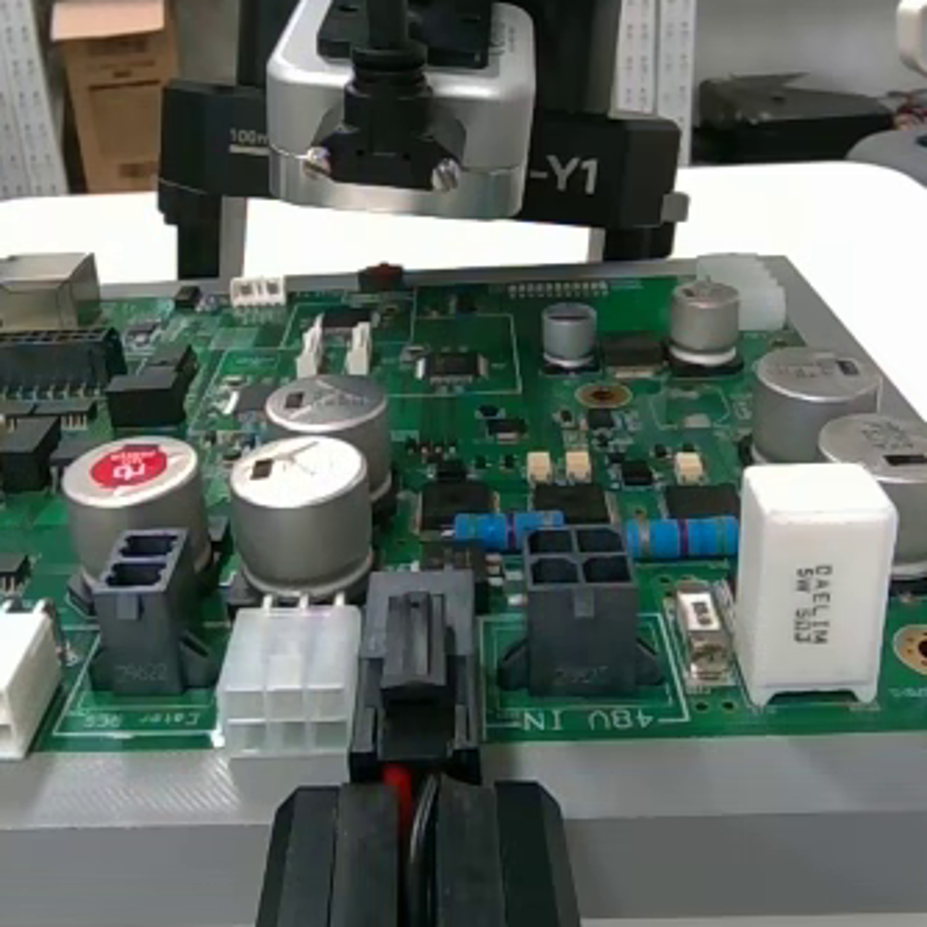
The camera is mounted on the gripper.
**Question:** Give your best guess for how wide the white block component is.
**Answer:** 1.6 centimeters

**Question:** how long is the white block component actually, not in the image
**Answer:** 2.5 centimeters

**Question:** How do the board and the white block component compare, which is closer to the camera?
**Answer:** The white block component

